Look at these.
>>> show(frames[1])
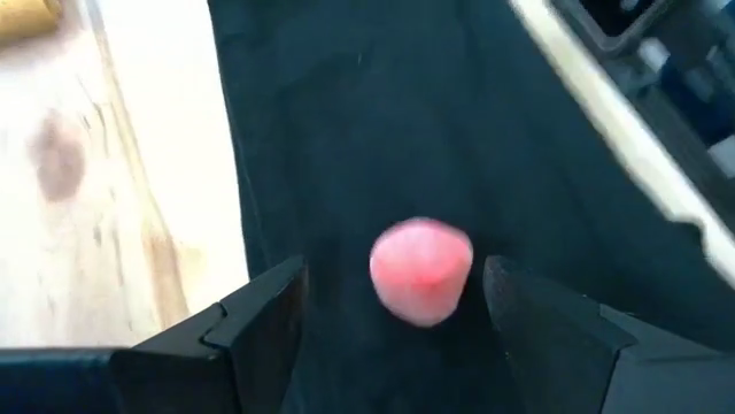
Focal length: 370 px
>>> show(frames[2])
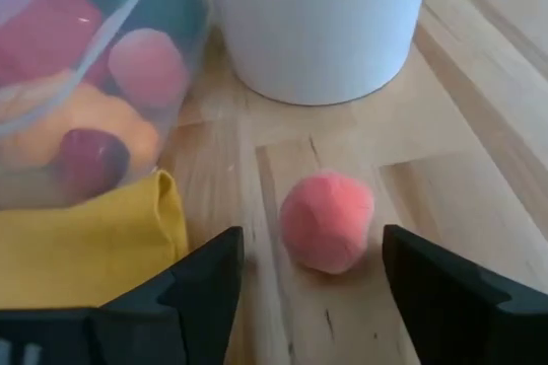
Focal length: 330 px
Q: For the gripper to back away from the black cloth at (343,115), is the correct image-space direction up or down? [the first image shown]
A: Down.
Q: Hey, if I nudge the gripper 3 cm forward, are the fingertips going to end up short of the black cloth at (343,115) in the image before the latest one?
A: Yes.
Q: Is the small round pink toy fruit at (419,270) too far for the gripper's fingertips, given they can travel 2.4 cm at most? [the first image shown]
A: No.
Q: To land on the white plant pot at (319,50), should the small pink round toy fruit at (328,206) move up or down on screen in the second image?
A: Up.
